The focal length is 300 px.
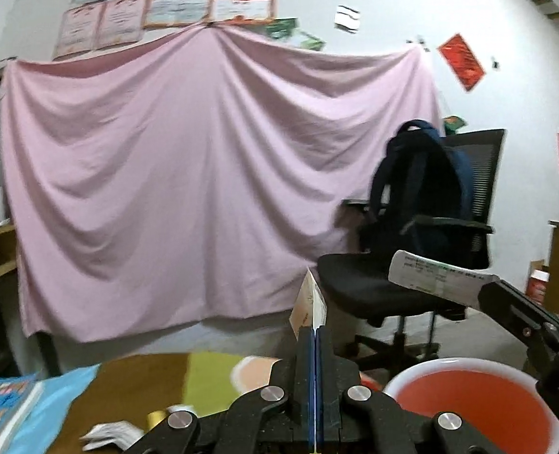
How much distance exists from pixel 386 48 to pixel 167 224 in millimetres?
1235

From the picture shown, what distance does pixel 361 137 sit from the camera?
1131mm

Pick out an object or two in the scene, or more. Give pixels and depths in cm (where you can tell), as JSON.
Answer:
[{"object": "black office chair", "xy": [361, 285], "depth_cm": 73.2}, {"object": "crumpled white paper", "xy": [109, 435], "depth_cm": 18.0}, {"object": "colourful cloth", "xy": [137, 385], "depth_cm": 29.6}, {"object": "pink sheet", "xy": [193, 175], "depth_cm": 99.9}, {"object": "cream paper wrapper", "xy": [308, 304]}, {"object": "blue backpack", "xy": [419, 184], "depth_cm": 68.1}]

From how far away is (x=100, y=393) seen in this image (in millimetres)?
272

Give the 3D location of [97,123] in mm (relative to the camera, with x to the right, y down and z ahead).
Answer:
(-651, -382, 852)

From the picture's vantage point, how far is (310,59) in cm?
103.1

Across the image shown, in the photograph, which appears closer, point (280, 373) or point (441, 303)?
point (280, 373)

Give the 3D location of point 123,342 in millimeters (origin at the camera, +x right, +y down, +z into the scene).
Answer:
(-631, 434, 981)

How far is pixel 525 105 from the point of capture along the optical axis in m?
1.488

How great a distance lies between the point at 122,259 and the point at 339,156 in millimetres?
900

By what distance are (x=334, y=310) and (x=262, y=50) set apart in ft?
3.633

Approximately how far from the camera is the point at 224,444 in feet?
0.176

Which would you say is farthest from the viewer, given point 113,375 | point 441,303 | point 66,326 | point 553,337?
point 66,326

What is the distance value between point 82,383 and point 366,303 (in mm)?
592

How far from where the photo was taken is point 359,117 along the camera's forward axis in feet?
3.632

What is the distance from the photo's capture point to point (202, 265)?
104.2 centimetres

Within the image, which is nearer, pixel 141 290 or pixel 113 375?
pixel 113 375

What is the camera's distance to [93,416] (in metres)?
0.225
